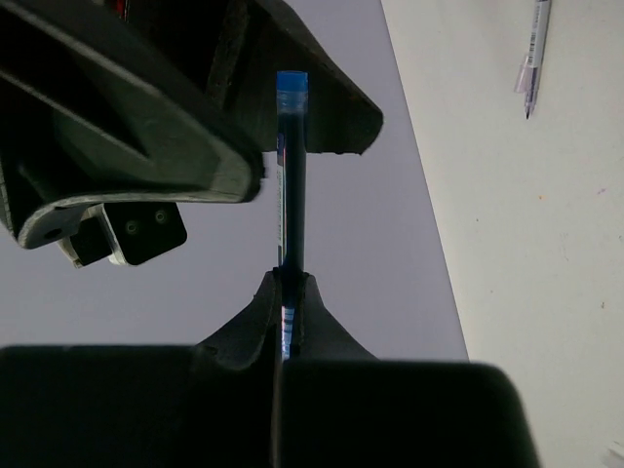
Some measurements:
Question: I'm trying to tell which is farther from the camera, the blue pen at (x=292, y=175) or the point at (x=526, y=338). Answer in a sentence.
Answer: Of the blue pen at (x=292, y=175) and the point at (x=526, y=338), the one with the larger depth is the point at (x=526, y=338).

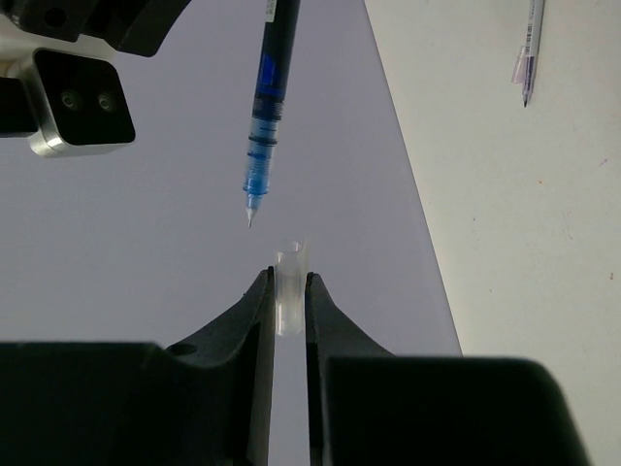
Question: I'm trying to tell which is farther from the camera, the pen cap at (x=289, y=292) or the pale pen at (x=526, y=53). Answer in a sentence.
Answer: Of the pen cap at (x=289, y=292) and the pale pen at (x=526, y=53), the one with the larger depth is the pale pen.

